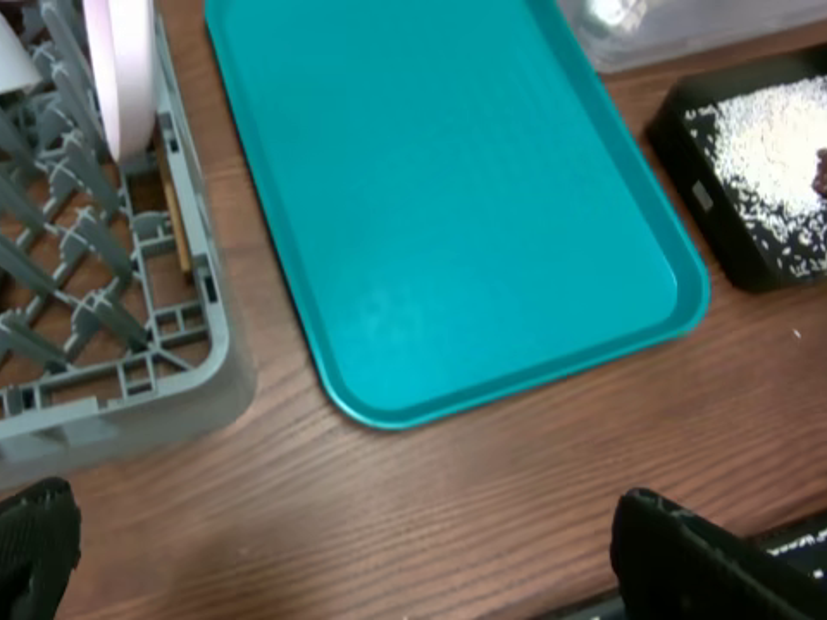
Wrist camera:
Left/right offset of the black tray seen at (762,260) with respect to the end effector?
A) left by 0.299 m B) right by 0.299 m

B)

Would the hand remain short of the black tray seen at (762,260) following a 0.14 m forward move along its axis?
A) No B) Yes

B)

